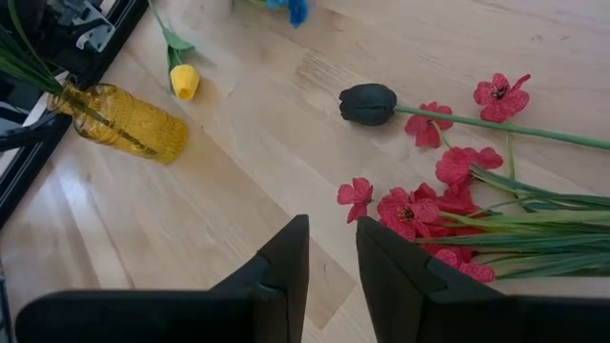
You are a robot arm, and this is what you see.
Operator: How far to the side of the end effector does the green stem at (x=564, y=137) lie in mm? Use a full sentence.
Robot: The sideways correction needed to align the end effector with the green stem at (x=564, y=137) is 152 millimeters to the right.
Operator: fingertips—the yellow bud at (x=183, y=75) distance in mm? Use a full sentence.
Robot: The yellow bud at (x=183, y=75) sits 336 millimeters from the gripper's fingertips.
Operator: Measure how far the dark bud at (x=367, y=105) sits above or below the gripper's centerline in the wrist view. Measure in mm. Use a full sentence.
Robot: Seen from the wrist camera, the dark bud at (x=367, y=105) sits off the gripper axis vertically, at 21 millimeters up.
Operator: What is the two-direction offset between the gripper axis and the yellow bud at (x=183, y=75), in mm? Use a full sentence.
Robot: To center the yellow bud at (x=183, y=75) on the tool axis, the gripper moves 161 millimeters to the left and 36 millimeters up.
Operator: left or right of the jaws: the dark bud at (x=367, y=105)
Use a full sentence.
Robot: From the hand's current position, the dark bud at (x=367, y=105) is to the right.
